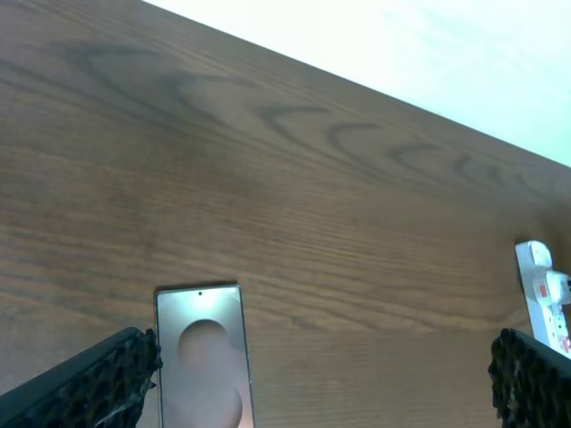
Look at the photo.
The range from the camera to the surface at column 69, row 313 is 0.326 m.
The straight-line distance between the surface at column 263, row 167 and the surface at column 184, row 50 is 0.161 m.
The depth at the surface at column 435, row 326 is 0.480 m.
Behind the surface at column 137, row 159, at a greater camera distance, sits the surface at column 447, row 228, by 0.158 m.
